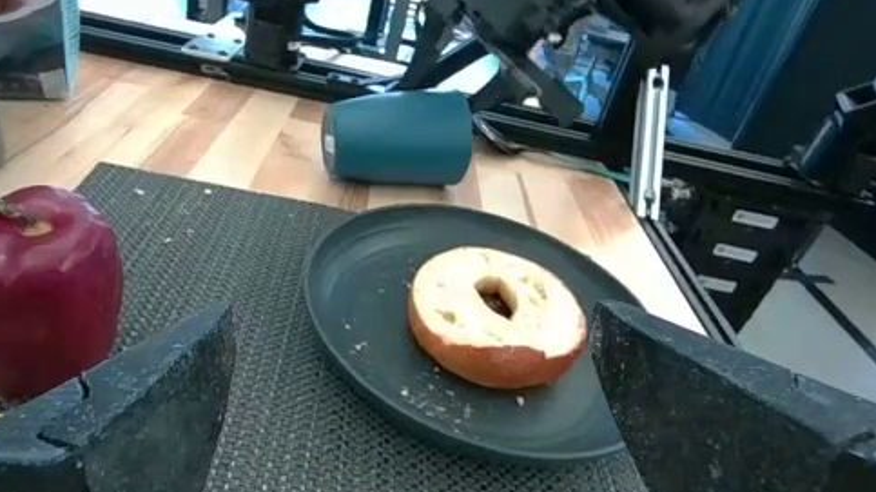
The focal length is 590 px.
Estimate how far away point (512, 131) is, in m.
0.604
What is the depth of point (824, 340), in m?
2.005
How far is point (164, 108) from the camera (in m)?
0.514
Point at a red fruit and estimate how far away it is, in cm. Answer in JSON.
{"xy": [31, 276], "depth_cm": 20.2}
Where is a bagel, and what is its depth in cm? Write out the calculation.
Pixel: (530, 313)
Opposite edges: (414, 279), (576, 360)
Span in the image = sqrt((576 - 414)**2 + (360 - 279)**2) = 181 px
True span ~ 9.1 cm
Distance = focal length * true span / span in the image = 590 * 9.1 / 181 = 29.7 cm
